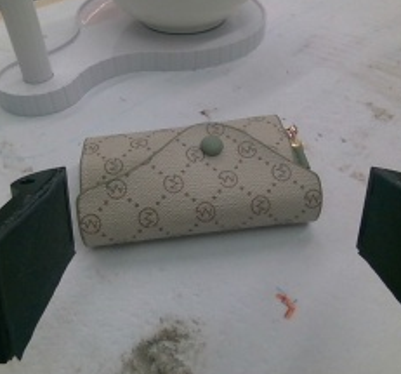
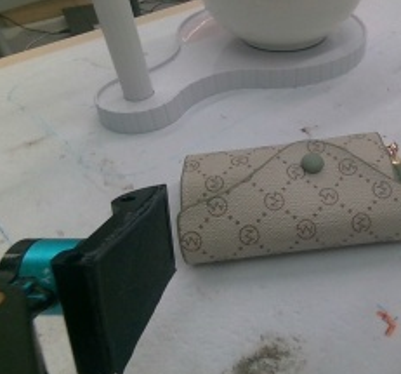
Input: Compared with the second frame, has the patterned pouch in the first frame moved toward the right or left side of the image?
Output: left
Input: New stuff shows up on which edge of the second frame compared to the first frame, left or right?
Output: left
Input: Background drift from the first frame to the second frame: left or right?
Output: right
